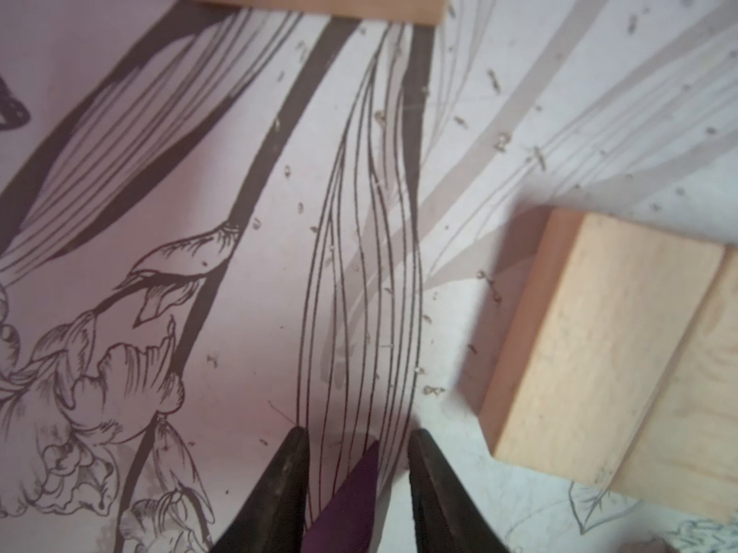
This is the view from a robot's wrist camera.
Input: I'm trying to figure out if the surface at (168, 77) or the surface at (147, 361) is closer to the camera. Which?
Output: the surface at (168, 77)
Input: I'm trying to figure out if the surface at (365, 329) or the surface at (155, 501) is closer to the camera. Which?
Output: the surface at (365, 329)
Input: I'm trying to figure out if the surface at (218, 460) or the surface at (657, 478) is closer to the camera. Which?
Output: the surface at (657, 478)
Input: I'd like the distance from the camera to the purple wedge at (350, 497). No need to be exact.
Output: around 9 centimetres
